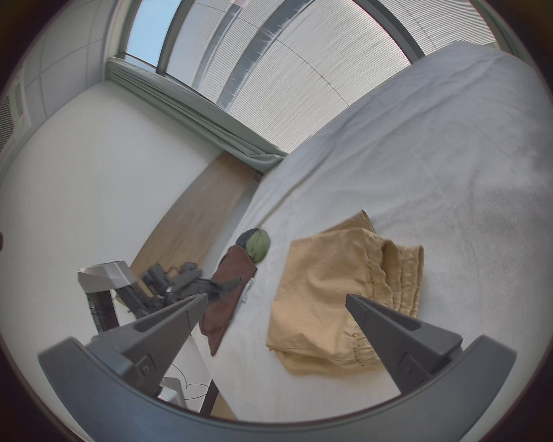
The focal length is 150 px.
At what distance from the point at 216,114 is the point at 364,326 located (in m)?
1.48

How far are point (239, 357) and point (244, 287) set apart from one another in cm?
21.8

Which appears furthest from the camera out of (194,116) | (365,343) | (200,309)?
(194,116)

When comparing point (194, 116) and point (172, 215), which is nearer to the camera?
point (172, 215)

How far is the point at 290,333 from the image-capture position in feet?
0.68

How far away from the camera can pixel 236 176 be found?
4.304ft

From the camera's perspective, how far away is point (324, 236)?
0.900 ft

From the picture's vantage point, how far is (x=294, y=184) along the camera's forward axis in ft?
2.11

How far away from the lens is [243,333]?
34.6 centimetres

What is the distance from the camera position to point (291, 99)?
92.1 centimetres

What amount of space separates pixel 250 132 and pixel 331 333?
4.475 ft

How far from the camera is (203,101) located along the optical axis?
0.97 metres

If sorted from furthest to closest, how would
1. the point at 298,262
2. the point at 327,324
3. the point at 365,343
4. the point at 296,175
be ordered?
the point at 296,175
the point at 298,262
the point at 327,324
the point at 365,343

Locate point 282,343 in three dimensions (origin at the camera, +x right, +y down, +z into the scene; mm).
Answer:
(11, 195, 198)

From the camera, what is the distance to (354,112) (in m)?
0.63

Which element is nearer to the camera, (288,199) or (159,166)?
(288,199)

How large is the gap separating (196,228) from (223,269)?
0.54 metres

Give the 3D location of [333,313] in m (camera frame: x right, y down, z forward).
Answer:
(0.091, 0.143, 0.200)

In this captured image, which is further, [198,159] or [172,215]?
[198,159]

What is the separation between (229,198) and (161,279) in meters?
0.99

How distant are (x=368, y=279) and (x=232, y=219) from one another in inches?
43.50

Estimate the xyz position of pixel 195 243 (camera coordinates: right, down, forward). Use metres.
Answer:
(-0.550, 0.152, 0.940)

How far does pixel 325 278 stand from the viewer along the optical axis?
0.796 feet
